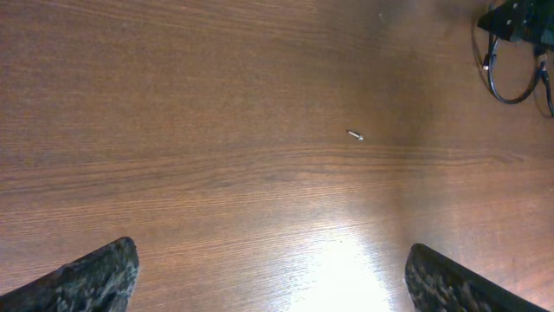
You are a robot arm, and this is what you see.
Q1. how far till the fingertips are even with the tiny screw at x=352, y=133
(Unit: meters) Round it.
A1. 0.28 meters

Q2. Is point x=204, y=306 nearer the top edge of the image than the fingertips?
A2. no

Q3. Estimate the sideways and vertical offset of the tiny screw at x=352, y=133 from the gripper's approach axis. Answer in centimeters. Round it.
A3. 10 centimeters right, 7 centimeters down

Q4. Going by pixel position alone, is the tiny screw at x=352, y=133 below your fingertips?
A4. no

